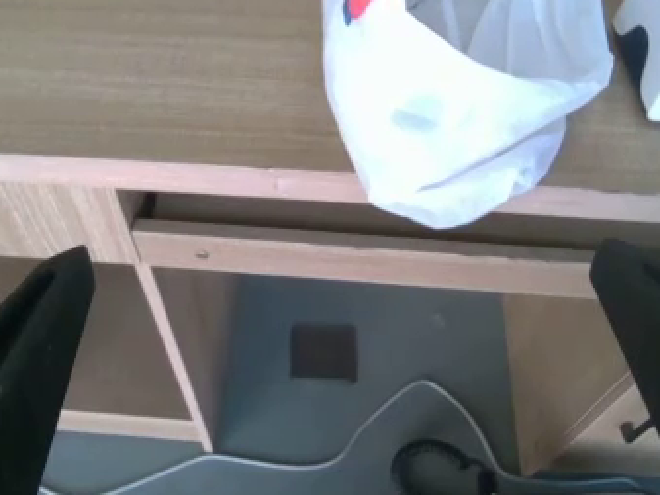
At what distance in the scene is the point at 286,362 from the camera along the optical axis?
3.633 feet

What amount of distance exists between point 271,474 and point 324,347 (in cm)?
24.3

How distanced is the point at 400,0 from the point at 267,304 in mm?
887

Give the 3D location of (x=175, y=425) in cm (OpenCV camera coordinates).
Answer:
(-23.3, 26.9, 93.9)

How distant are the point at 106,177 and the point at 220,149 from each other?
81 millimetres

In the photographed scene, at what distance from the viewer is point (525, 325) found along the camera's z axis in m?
1.056

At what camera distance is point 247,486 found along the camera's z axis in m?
0.975

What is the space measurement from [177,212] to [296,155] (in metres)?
0.143

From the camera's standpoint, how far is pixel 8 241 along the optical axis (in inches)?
20.85

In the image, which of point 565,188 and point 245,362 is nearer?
point 565,188

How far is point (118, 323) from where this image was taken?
0.992m

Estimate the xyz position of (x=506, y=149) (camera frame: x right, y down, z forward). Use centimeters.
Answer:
(10.3, -5.7, 39.9)

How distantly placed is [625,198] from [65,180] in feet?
1.236

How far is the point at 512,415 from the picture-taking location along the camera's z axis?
1.074 meters

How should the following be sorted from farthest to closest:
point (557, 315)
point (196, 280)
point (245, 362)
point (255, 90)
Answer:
point (245, 362)
point (557, 315)
point (196, 280)
point (255, 90)

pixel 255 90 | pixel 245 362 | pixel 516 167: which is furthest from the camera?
pixel 245 362

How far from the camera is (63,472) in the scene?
969 mm

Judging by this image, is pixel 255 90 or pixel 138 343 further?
pixel 138 343

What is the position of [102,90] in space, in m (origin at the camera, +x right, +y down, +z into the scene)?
(-0.166, -0.113, 0.467)

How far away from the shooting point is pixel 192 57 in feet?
1.624

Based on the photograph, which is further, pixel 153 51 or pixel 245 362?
pixel 245 362

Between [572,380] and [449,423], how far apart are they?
279mm

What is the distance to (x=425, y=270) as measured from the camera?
54.2 centimetres
